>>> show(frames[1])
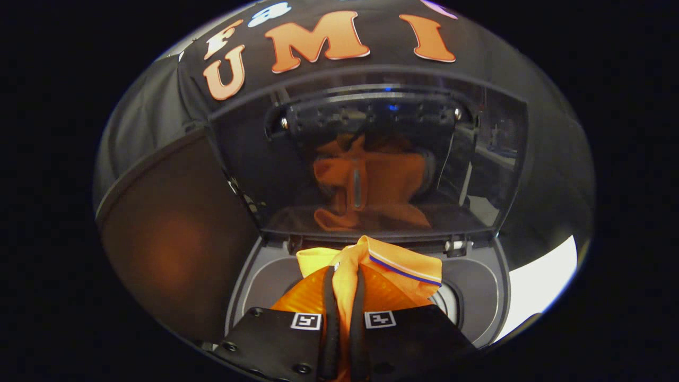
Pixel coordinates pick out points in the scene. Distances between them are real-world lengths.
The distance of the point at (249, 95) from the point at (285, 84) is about 192 mm.
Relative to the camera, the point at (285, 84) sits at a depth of 508 mm.
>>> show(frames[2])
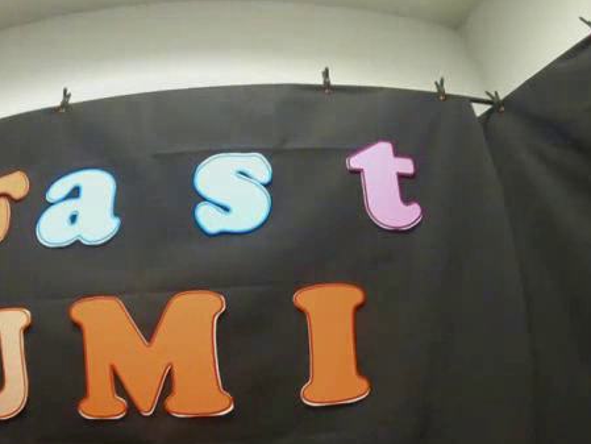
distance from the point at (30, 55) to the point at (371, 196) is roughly 1516 mm
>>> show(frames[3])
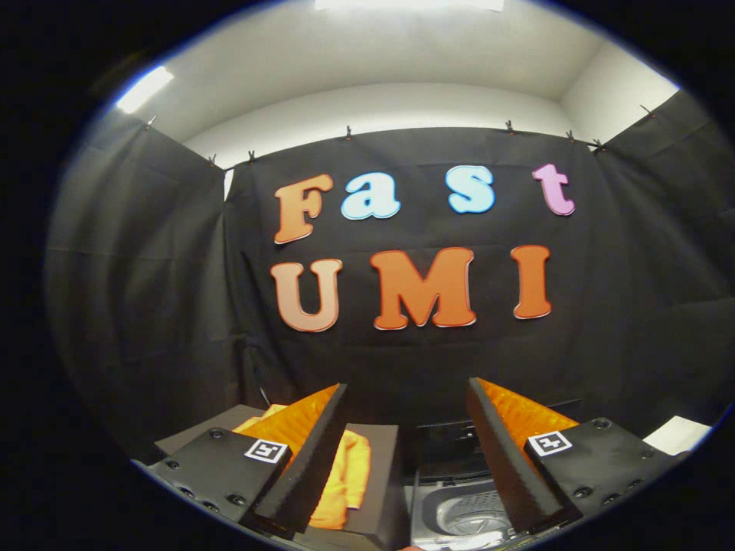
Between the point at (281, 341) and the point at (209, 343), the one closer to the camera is the point at (209, 343).
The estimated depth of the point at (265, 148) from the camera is 1158 mm.
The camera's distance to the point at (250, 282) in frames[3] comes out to 1016 mm.
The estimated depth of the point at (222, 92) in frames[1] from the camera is 510 mm.
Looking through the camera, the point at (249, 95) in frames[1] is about 543 mm away.
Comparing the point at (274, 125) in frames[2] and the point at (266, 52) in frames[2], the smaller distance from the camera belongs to the point at (274, 125) in frames[2].
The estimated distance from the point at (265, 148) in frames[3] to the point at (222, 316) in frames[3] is 1054 mm.
